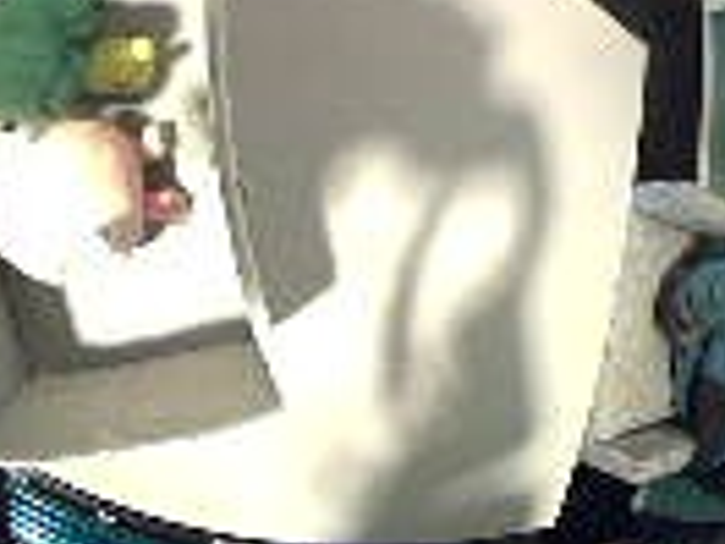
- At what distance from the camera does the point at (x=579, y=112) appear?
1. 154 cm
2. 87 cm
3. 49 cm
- 3.
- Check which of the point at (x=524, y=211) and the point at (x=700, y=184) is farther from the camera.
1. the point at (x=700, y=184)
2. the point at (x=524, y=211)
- 1.
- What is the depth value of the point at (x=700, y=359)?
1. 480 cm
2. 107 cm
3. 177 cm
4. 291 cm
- 2.
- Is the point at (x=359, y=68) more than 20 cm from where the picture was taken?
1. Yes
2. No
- 1.
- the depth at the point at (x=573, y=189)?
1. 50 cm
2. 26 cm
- 1.
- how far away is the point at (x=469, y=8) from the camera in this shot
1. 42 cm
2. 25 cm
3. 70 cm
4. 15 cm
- 1.
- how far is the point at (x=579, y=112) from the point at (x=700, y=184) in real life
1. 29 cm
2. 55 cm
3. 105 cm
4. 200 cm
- 4.
